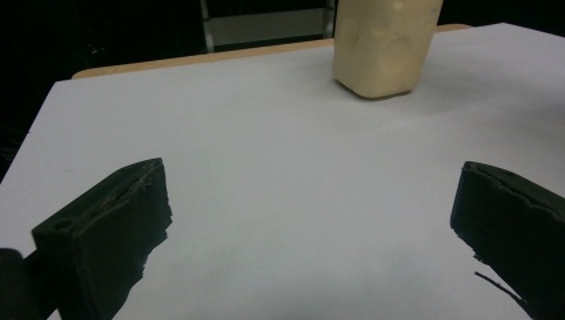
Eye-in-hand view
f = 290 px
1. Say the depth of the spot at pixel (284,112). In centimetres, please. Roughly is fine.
30 centimetres.
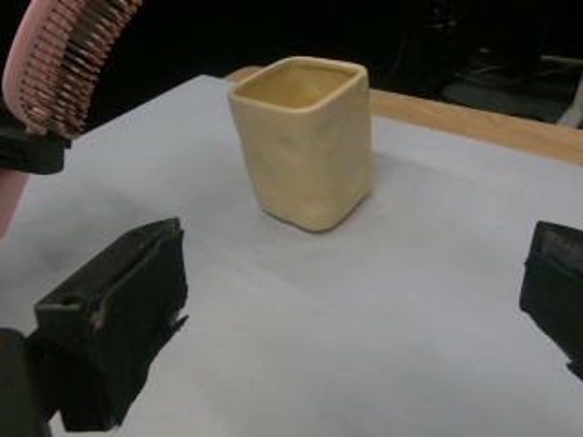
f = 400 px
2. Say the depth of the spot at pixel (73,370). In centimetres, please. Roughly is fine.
6 centimetres.
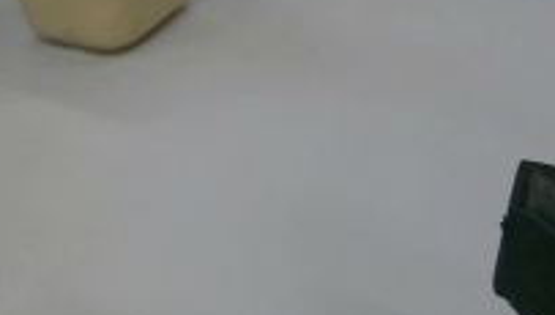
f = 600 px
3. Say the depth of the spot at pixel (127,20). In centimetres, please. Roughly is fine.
32 centimetres.
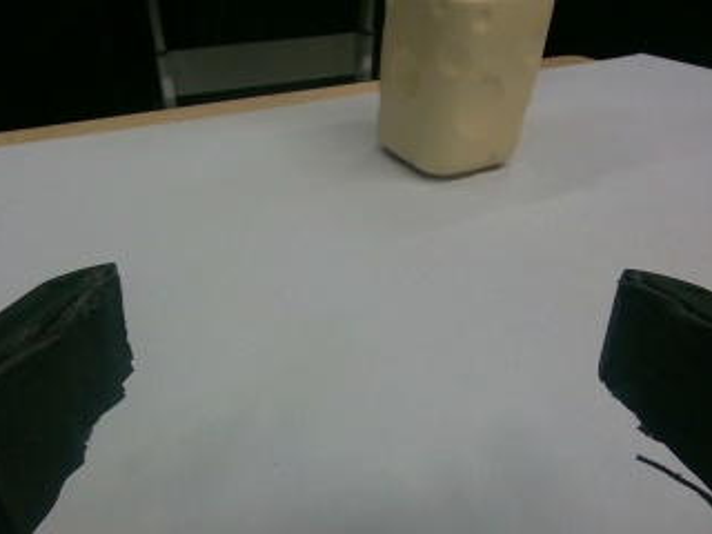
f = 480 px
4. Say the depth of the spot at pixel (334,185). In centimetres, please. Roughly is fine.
32 centimetres.
